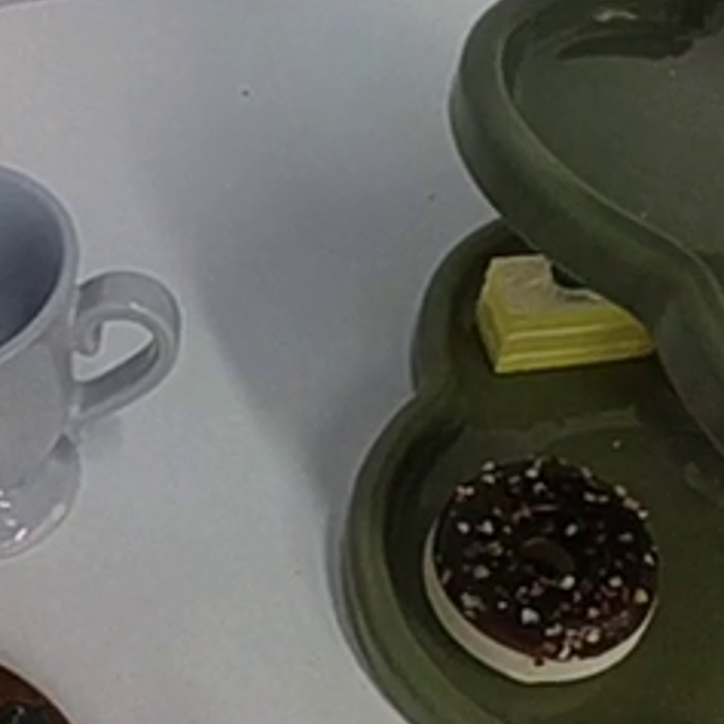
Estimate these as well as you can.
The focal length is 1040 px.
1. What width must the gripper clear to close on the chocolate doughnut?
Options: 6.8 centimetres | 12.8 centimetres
6.8 centimetres
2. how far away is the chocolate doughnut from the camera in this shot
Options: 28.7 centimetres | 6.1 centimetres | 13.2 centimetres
28.7 centimetres
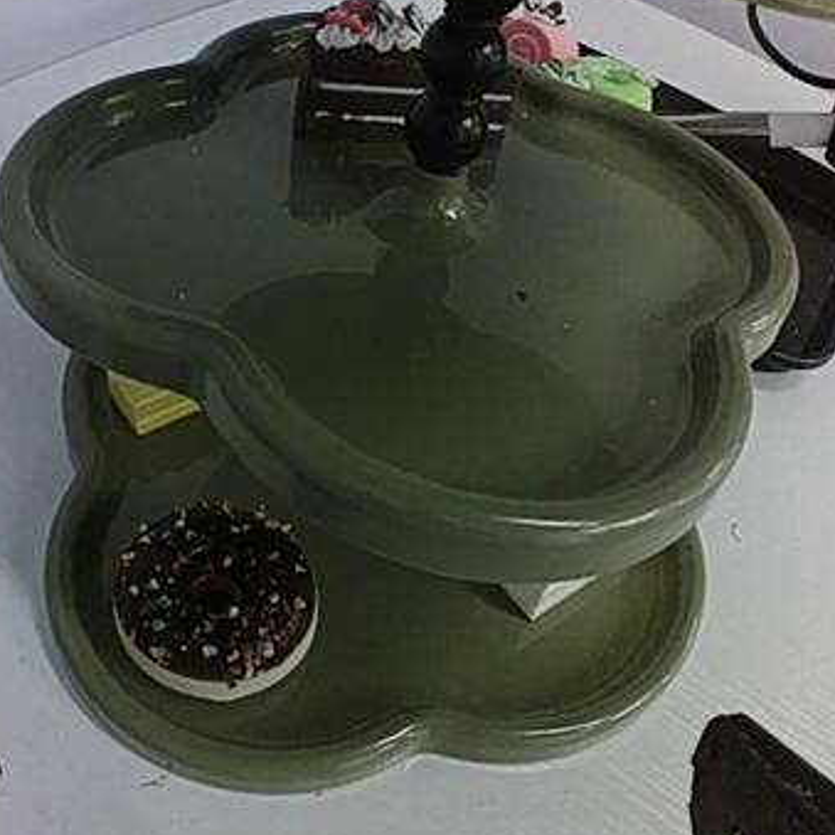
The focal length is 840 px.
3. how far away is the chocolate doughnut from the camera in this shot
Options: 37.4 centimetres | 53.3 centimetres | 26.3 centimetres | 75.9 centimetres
26.3 centimetres
